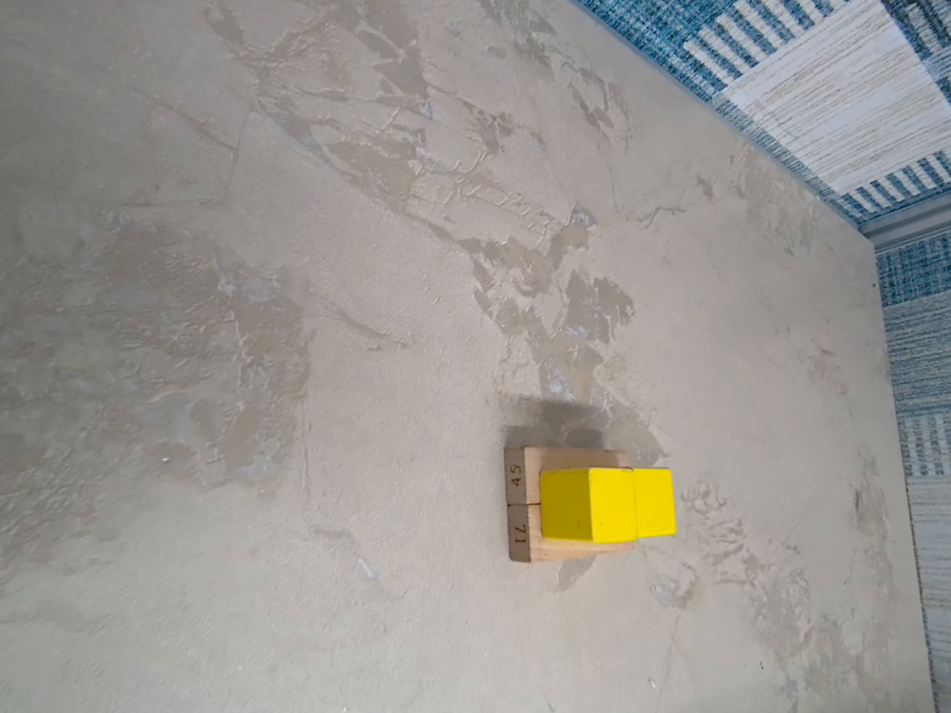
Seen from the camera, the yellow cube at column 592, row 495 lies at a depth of 22 cm.
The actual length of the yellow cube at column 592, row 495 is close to 4 cm.
